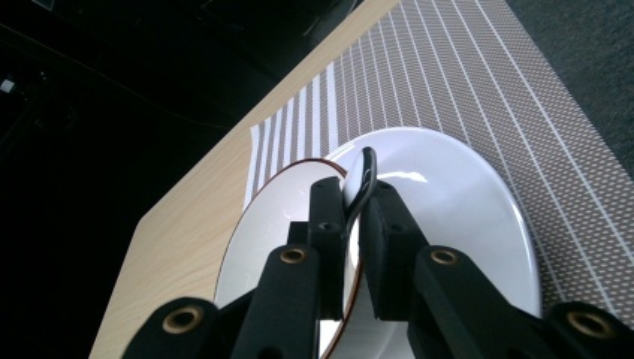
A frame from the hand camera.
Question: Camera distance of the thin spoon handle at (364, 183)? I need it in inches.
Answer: Approximately 4 inches.

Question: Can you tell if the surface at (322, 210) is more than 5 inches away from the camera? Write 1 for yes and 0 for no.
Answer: 0

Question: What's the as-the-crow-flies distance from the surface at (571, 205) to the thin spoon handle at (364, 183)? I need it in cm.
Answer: They're about 11 centimetres apart.

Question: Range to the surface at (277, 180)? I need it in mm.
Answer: That's 193 millimetres.

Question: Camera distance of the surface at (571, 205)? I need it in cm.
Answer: Around 14 centimetres.

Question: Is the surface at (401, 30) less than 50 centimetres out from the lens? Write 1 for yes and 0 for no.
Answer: 1

